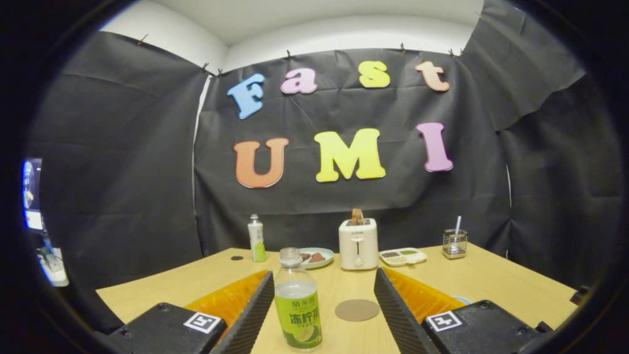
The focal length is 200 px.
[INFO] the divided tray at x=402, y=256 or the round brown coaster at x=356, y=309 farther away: The divided tray
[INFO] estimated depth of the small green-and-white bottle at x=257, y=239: 72.2 cm
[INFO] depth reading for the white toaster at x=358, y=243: 57.8 cm
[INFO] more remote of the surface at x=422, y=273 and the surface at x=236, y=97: The surface at x=236, y=97
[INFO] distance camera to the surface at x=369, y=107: 96.8 cm
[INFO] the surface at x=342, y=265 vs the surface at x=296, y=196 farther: The surface at x=296, y=196
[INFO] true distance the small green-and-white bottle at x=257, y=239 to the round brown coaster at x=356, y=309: 50.8 cm
